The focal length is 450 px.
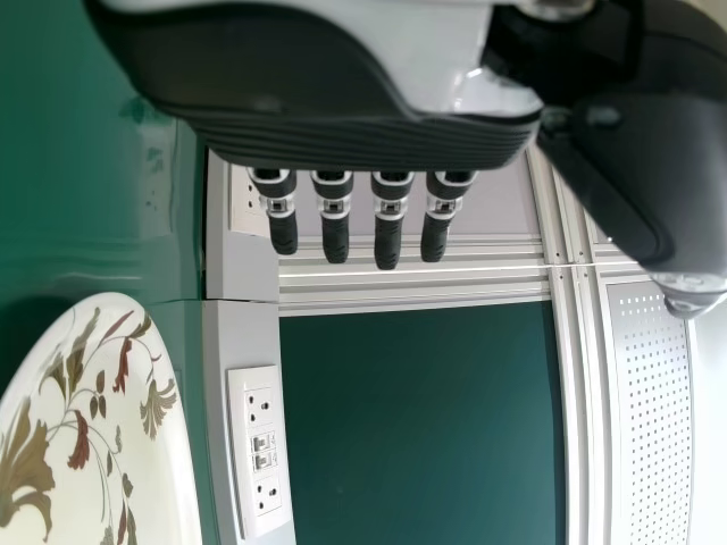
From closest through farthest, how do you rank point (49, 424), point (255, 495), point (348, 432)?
point (49, 424) → point (255, 495) → point (348, 432)

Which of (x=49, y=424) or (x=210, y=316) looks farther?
(x=210, y=316)

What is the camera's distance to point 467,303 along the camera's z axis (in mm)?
504

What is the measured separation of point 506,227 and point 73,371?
1.584ft

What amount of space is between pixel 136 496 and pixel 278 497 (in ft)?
0.823

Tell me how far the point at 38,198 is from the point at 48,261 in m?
0.025

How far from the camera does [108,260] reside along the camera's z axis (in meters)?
0.199

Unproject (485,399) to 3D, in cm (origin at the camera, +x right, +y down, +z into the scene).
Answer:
(12.8, 16.1, 48.8)

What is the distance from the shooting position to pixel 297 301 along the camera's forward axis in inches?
18.65

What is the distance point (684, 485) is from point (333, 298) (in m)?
0.607

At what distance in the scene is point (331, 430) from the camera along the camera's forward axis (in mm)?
448

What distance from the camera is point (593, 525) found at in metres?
0.488

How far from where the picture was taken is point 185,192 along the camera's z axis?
1.186ft

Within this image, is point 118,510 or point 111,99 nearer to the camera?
point 118,510

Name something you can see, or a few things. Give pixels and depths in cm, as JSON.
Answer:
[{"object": "plate", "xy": [115, 444], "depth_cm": 16.0}, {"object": "socket panel", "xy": [259, 444], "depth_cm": 38.5}]

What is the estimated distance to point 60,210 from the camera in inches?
6.03

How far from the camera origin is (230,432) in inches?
14.31

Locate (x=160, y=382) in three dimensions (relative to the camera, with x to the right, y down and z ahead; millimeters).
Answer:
(-116, 67, 220)
